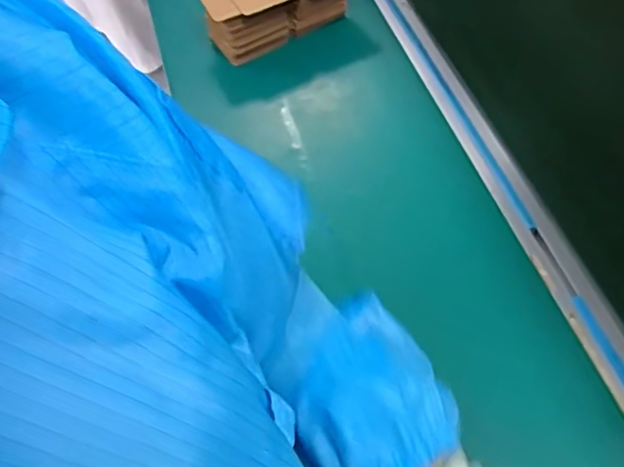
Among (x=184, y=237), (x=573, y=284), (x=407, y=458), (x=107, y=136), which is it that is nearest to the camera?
(x=107, y=136)

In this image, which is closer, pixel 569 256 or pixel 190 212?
pixel 190 212

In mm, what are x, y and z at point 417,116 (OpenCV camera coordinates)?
(129, -144, 723)

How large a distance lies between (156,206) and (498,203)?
1.604 feet

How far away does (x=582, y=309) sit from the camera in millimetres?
568

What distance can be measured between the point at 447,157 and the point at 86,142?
0.531 meters

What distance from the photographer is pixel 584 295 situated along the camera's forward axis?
1.895 ft

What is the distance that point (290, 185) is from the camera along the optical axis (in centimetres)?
37.3

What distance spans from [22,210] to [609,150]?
34.10 inches

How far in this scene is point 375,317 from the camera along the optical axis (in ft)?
1.276

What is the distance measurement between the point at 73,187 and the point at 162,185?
2.9 centimetres

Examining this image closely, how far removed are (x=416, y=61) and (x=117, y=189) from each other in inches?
24.65

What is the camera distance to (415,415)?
1.061ft

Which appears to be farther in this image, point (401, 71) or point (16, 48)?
point (401, 71)

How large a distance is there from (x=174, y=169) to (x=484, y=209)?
47.9 cm

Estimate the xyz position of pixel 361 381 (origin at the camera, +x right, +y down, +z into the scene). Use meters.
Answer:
(0.027, 0.081, 0.332)

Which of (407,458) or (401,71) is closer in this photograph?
(407,458)

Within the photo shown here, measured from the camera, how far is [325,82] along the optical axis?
2.546ft

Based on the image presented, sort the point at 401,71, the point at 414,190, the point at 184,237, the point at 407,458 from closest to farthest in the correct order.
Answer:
1. the point at 184,237
2. the point at 407,458
3. the point at 414,190
4. the point at 401,71

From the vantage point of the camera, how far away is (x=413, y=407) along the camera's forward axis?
32.5 cm

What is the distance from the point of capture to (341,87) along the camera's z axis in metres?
0.779

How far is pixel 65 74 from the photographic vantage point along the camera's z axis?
20.0 cm

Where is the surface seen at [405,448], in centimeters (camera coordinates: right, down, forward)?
(4.9, 11.3, 31.7)
